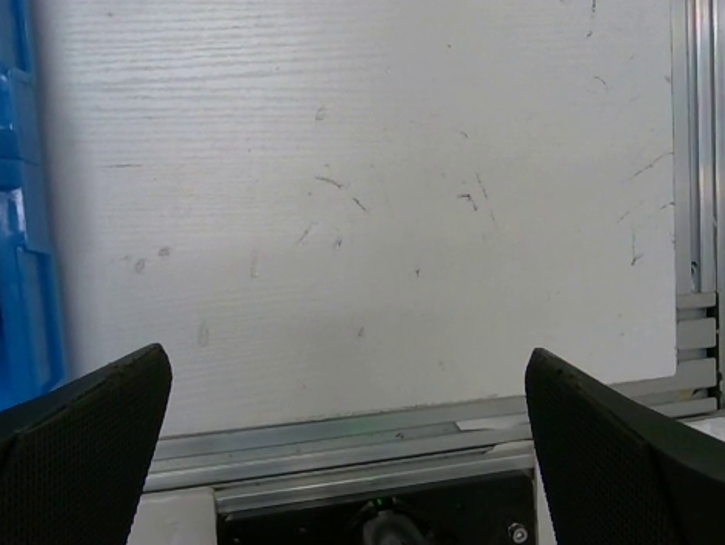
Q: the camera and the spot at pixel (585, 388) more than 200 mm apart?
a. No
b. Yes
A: a. No
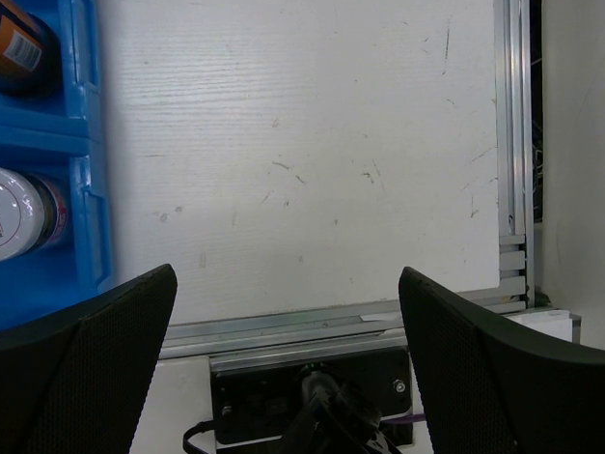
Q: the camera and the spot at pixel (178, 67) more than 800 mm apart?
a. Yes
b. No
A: b. No
